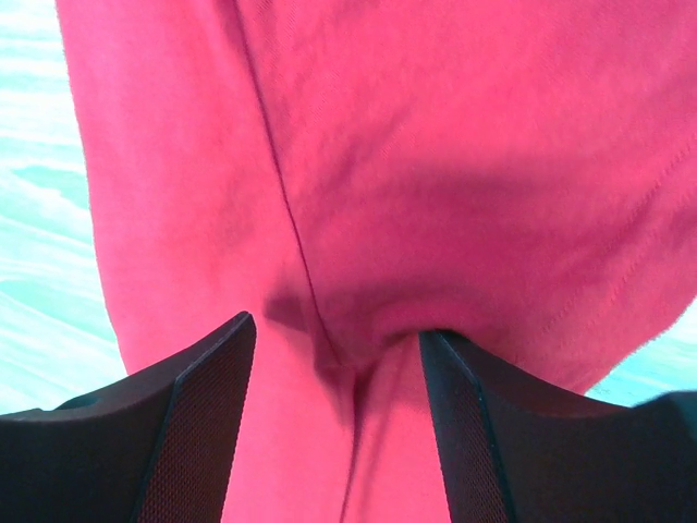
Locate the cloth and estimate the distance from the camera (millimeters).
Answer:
[436,142], 117 millimeters

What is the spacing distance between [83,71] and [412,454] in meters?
0.184

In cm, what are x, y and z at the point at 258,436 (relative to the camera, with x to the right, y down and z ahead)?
(-4.1, 7.6, 18.7)

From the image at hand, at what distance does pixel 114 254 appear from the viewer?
0.179 meters

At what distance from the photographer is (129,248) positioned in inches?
6.89

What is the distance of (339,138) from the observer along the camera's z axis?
0.127 m

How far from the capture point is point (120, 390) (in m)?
0.082

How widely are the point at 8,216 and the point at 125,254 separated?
0.094m

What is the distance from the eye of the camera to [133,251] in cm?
17.5

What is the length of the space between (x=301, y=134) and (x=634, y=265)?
0.101 meters

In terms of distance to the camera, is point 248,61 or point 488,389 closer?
point 488,389

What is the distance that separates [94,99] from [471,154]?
0.133 m

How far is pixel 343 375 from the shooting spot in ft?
0.530

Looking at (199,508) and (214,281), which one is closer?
(199,508)

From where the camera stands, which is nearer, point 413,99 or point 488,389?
point 488,389

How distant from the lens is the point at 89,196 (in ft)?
0.560

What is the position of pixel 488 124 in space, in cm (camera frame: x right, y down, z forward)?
(3.6, -3.6, 11.2)

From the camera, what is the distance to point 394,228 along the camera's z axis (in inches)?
5.16
